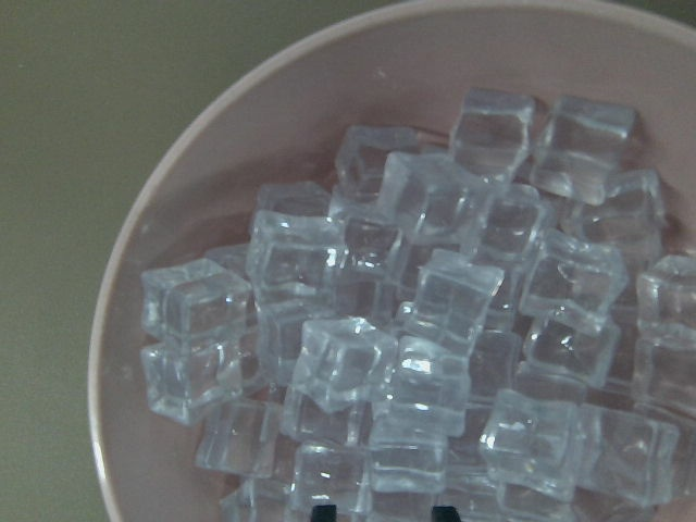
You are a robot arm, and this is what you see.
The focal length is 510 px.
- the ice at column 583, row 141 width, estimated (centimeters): 2.4
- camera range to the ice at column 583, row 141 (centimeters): 14.6
